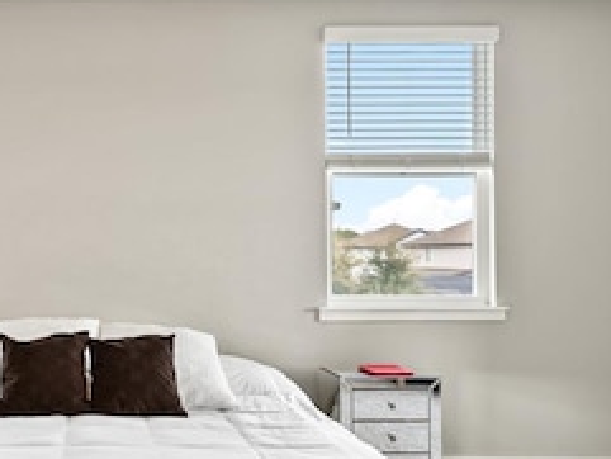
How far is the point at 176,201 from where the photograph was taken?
15.2ft

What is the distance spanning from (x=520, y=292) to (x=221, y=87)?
6.31ft

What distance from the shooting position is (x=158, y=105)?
4632 mm

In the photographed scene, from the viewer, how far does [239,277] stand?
4706 millimetres

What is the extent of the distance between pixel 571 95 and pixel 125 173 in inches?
94.5

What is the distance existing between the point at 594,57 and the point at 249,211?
2.00 m

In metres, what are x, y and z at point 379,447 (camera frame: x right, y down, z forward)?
(0.33, 1.05, 4.40)

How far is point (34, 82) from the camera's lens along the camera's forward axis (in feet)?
14.7

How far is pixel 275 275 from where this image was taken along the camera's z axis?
4.75 metres

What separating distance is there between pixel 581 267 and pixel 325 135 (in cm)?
152

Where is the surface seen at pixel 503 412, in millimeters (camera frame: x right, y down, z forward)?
(1002, 968, 4995)

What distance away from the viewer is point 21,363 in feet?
11.9

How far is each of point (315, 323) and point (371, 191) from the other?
0.78m

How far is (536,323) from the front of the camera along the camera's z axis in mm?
5055

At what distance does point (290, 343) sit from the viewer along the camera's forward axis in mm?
4749

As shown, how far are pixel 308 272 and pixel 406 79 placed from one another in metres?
1.17

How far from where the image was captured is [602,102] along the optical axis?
16.9 ft

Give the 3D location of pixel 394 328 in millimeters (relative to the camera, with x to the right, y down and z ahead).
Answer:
(440, 526, 4891)
